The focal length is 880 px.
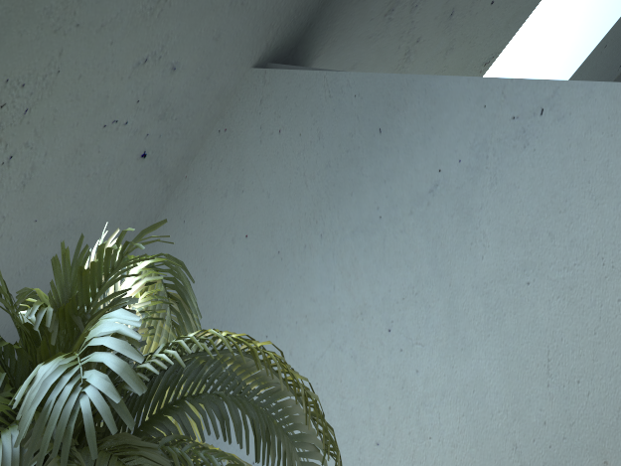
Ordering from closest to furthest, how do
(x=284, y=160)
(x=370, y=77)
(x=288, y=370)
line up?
1. (x=288, y=370)
2. (x=370, y=77)
3. (x=284, y=160)

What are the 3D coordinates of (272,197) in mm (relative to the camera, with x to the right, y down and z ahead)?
(-107, -102, 2543)

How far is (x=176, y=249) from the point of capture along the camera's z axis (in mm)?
2818

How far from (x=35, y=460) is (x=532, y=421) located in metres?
1.22

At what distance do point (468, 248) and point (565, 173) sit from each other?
309 mm

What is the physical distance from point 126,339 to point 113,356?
187mm

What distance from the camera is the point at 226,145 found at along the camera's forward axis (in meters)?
2.66

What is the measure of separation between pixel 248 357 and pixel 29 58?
1.03 meters

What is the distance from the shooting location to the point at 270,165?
2545 millimetres

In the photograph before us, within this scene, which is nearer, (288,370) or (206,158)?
(288,370)

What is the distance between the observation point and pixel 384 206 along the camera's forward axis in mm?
2286

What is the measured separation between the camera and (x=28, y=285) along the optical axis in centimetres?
275

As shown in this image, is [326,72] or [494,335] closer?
[494,335]

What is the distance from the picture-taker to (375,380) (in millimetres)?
2317

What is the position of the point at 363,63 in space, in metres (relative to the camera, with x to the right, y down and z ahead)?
(0.15, -0.48, 2.47)

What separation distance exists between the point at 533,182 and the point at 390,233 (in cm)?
42

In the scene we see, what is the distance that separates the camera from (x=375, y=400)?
2.32 m

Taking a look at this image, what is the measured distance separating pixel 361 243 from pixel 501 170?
18.0 inches

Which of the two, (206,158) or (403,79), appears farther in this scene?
(206,158)

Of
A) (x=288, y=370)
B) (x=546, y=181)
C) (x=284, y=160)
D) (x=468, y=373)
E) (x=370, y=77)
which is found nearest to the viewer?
(x=288, y=370)

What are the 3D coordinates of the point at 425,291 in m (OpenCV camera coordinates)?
(0.29, 0.15, 2.21)

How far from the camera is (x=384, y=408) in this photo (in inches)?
90.6

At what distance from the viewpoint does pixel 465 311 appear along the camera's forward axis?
7.00 ft
